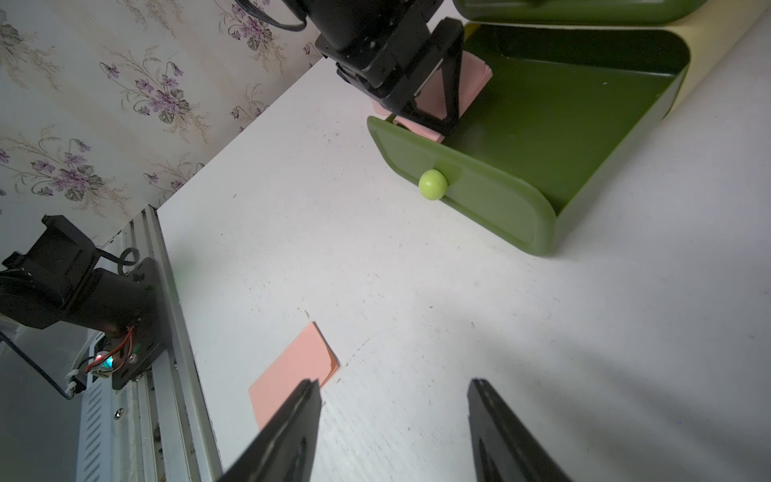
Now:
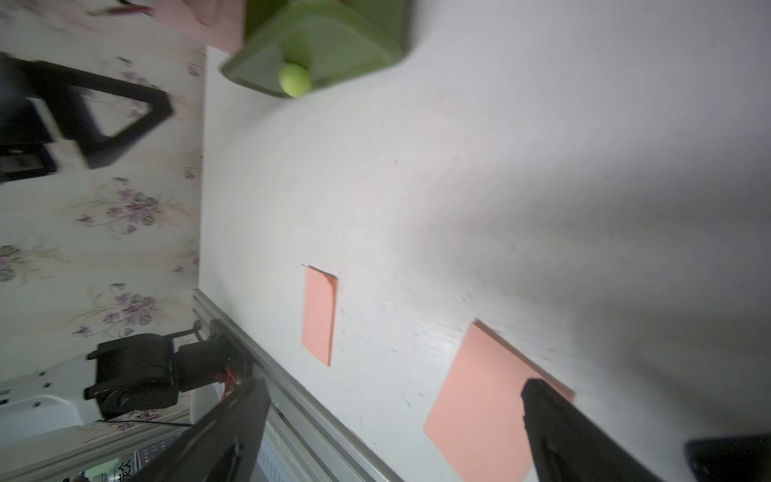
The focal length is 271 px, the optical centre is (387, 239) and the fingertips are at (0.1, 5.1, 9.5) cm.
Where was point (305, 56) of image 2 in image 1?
[452, 176]
